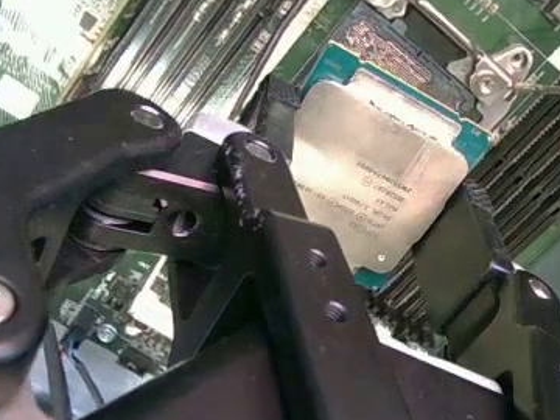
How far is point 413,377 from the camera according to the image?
87mm

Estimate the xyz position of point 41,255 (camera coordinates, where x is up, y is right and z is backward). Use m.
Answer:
(-0.006, -0.033, -0.090)

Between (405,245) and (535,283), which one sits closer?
(535,283)

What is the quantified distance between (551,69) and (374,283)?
3.96 inches

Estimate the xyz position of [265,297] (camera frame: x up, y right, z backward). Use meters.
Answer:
(-0.012, -0.002, -0.084)

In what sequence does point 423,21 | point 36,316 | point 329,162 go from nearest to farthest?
point 36,316, point 329,162, point 423,21

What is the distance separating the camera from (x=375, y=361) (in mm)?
76

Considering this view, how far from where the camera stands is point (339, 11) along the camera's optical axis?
0.635 ft

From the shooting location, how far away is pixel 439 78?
0.199 meters

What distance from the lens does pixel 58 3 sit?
19.8 cm

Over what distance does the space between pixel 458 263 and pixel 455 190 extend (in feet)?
0.068

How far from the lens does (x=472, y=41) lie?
19.4cm

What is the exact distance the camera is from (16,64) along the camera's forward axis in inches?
8.19

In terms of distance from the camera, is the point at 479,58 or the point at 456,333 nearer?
the point at 456,333

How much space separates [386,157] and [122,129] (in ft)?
0.212

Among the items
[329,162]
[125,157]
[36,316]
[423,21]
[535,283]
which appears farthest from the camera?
[423,21]

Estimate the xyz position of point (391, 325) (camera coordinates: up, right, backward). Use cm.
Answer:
(-4.4, 4.3, -23.5)

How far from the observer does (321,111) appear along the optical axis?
138 millimetres

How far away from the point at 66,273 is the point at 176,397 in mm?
41

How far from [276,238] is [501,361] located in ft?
0.153

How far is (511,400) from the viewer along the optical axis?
0.300 ft

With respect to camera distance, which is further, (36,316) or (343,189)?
(343,189)

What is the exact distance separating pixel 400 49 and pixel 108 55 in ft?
0.312
